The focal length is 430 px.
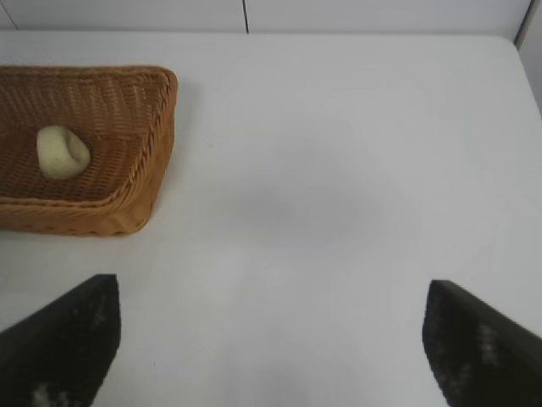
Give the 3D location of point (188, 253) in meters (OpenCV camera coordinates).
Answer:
(-0.081, 0.056, 0.418)

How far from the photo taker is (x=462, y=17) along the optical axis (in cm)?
60.6

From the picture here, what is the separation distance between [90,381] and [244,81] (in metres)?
0.510

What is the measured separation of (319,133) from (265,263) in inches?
7.19

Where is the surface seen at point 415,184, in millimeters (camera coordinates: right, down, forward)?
(150, -11, 459)

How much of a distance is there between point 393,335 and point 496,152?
25.0 cm

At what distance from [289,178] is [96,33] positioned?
40.7cm

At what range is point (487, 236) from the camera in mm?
415

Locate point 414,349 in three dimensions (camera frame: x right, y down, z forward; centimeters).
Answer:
(11.3, 12.4, 35.2)

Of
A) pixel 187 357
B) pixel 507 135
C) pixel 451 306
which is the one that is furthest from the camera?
pixel 507 135

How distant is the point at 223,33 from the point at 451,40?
326 millimetres

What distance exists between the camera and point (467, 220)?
16.86 inches

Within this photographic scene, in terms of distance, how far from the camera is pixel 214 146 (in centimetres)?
50.5

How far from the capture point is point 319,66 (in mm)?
591

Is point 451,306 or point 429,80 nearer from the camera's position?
point 451,306

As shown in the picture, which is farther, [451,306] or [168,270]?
[168,270]

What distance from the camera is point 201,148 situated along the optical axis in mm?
502

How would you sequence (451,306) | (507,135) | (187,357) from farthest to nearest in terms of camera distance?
(507,135) → (187,357) → (451,306)

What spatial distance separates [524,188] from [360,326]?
232 millimetres

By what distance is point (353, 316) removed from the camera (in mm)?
372

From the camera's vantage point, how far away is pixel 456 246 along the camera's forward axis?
41.1 cm

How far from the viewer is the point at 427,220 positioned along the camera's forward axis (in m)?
0.431

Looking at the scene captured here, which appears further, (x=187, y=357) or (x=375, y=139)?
(x=375, y=139)
